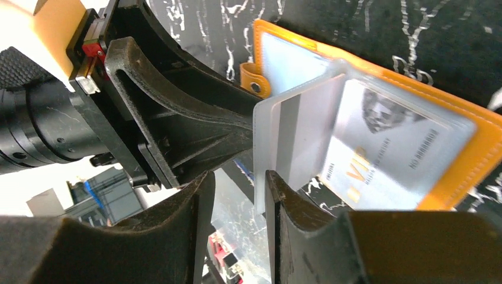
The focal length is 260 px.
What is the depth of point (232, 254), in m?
0.703
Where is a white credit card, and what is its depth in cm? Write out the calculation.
Pixel: (399, 139)
Endpoints: (332, 137), (445, 170)
Size in the image = sqrt((445 - 332)**2 + (170 - 137)**2) = 118 px
True size ~ 6.3 cm
Distance from the camera = focal length * true size / size in the image = 260 * 6.3 / 118 = 13.9 cm
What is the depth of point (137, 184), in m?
0.165
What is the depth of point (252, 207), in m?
0.385
